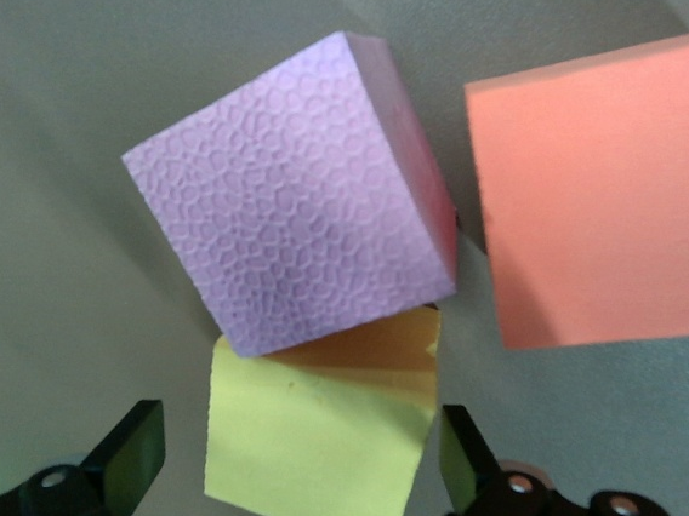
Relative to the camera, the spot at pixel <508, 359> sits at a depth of 17.8 centimetres.
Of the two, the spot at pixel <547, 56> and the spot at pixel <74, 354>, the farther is the spot at pixel <74, 354>.
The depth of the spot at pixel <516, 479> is 10.7 centimetres.
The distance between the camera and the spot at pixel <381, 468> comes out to 13.2 centimetres.
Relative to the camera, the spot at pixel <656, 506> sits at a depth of 9.8 centimetres.
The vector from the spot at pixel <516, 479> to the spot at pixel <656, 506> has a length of 2.7 centimetres.
